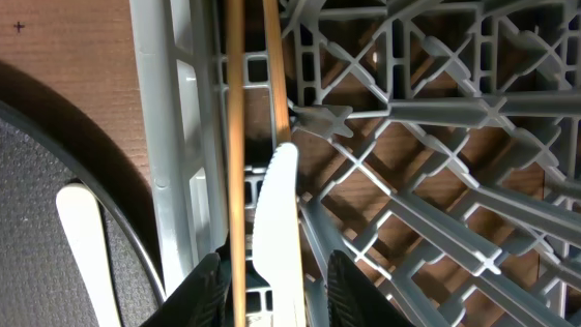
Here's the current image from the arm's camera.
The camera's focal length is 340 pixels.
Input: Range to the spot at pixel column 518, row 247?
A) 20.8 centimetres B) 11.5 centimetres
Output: A) 20.8 centimetres
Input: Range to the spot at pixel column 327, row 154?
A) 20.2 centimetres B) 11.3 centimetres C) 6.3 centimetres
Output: A) 20.2 centimetres
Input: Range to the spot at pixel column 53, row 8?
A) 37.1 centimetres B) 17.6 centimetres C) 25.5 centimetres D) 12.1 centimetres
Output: B) 17.6 centimetres
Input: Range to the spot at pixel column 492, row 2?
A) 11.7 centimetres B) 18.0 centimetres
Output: B) 18.0 centimetres
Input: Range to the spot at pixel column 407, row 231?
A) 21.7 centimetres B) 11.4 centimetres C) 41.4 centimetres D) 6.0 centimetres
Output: A) 21.7 centimetres
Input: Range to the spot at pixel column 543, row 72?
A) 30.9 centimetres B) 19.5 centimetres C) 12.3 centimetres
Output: B) 19.5 centimetres
